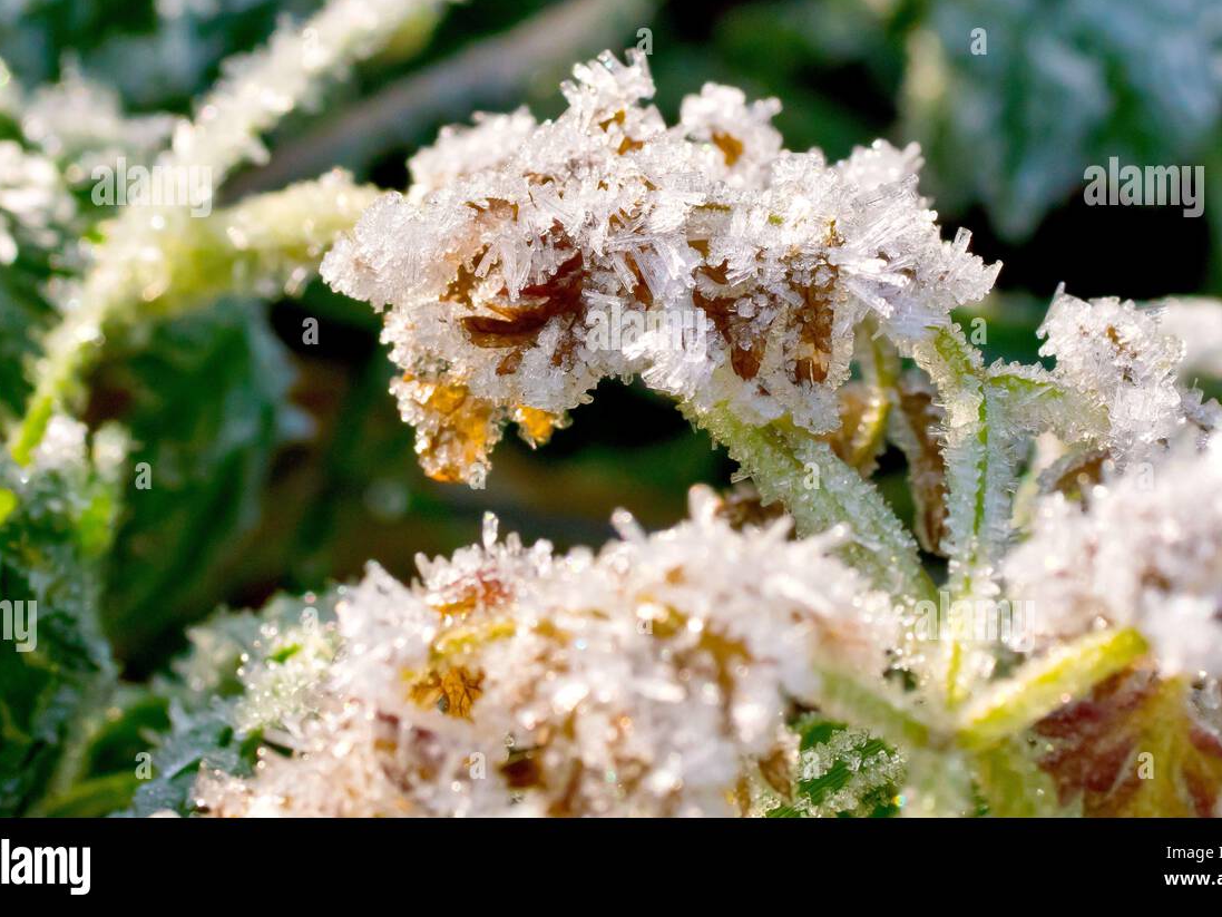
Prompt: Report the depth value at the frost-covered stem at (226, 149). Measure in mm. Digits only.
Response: 111

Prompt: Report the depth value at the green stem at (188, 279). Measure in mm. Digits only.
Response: 106

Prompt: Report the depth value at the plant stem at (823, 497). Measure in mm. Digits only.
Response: 84

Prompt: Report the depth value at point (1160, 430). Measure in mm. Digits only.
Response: 82

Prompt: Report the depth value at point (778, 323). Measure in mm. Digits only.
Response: 82

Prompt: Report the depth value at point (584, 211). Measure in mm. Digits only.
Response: 81

